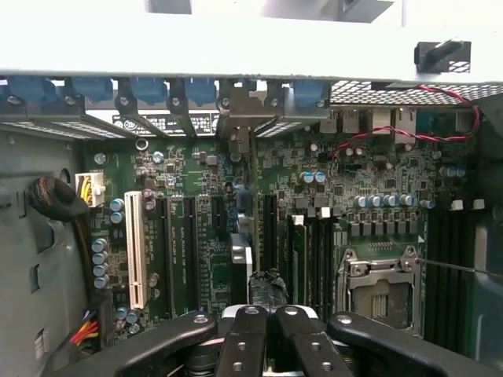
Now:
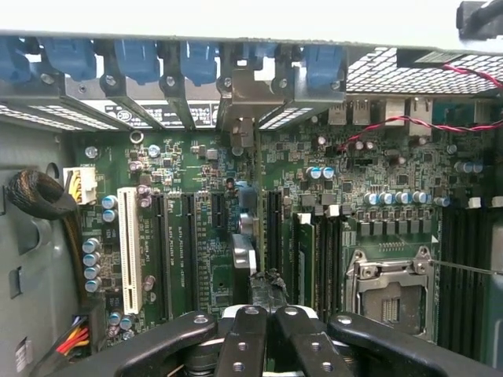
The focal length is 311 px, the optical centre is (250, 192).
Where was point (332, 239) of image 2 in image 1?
[324, 239]
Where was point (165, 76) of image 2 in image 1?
[171, 97]
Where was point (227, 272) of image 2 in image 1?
[226, 269]
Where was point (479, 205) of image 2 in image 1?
[461, 207]
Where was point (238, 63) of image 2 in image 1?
[235, 85]
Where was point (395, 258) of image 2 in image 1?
[384, 256]
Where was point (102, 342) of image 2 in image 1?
[110, 334]
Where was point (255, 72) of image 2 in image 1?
[250, 92]
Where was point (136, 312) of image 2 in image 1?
[141, 307]
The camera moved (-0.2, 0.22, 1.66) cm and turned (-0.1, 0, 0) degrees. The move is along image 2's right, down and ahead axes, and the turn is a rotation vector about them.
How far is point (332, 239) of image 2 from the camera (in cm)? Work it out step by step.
Match in image 1: (324, 239)
Lens distortion: small
Without the rotation = (324, 239) rotated by (0.1, 0, 0) degrees = (324, 238)
Shift in x = 324 - 332 = -8 px, too small to triangulate
Estimated depth ≈ 23.4 cm
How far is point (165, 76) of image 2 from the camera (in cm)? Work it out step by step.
Match in image 1: (171, 97)
Lens distortion: small
Without the rotation = (171, 97) rotated by (0.1, 0, 0) degrees = (171, 96)
Shift in y = 96 - 76 = 20 px
Pixels from centre = 96 - 192 = -96 px
Depth = (focal length * move down - pixels from centre * move ahead) / shift = (311 * 0.22 - (-96) * 1.66) / 20 = (68.42 - (-159.36)) / 20 = 227.78 / 20 = 11.4 cm
